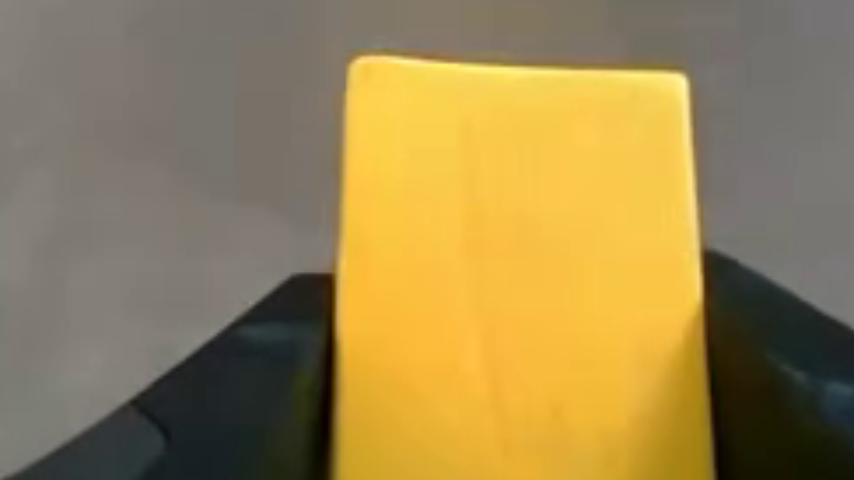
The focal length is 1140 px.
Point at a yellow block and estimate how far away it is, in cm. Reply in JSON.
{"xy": [519, 310], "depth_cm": 8.8}
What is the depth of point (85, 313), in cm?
12.3
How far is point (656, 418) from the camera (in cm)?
8.7
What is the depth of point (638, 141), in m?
0.092
